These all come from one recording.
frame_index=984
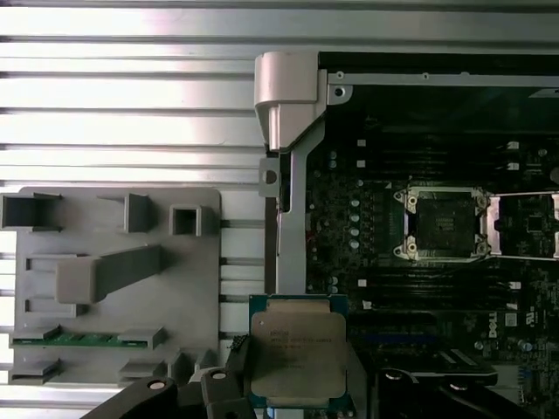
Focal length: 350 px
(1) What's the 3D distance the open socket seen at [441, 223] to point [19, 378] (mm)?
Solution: 449
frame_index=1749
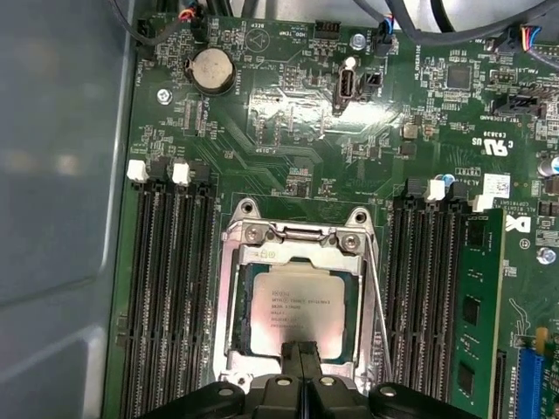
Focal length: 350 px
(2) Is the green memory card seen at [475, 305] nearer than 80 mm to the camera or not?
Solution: no
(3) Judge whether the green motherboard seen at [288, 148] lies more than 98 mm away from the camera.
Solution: yes
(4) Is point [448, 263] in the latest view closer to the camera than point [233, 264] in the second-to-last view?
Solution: yes
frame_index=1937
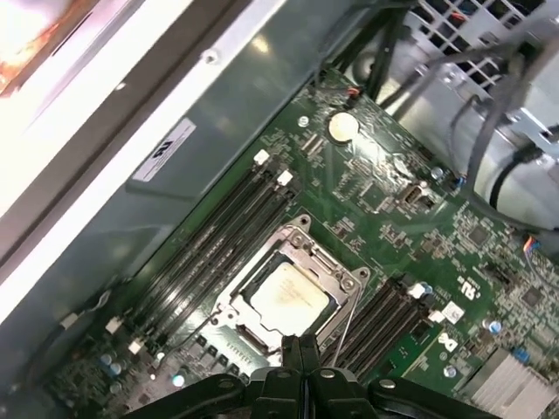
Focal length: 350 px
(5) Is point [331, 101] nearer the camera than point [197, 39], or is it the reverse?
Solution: point [197, 39]
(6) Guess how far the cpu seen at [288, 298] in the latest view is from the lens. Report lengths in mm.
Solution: 234
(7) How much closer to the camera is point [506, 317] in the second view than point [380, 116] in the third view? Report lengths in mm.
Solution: 75
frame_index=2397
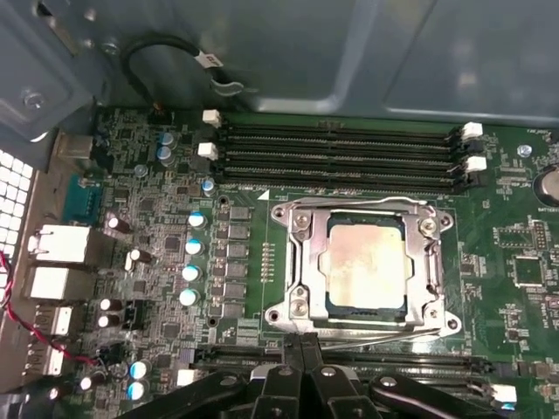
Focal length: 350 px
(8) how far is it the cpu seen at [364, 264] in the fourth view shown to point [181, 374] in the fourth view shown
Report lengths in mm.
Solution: 104
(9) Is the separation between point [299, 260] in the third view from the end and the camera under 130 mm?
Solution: no
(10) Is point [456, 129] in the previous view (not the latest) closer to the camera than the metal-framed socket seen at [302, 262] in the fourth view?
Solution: no
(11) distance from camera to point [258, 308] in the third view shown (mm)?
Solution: 234
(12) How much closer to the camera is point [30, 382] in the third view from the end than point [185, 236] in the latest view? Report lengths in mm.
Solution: 67
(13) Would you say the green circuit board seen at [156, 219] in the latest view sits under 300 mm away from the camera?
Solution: yes
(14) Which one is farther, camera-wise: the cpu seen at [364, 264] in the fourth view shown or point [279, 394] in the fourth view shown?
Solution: cpu seen at [364, 264] in the fourth view shown
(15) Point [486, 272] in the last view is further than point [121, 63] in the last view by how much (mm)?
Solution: 28
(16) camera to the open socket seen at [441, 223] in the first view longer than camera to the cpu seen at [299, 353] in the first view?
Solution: yes
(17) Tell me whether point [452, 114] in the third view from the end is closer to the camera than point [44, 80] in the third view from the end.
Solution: no
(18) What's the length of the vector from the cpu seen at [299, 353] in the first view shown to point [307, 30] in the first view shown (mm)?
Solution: 342
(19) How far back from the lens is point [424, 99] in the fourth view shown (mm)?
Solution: 194
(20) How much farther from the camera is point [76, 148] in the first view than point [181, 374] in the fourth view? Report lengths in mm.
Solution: 218
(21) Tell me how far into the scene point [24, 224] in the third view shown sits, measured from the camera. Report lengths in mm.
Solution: 92
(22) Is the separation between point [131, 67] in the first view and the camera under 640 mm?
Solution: yes
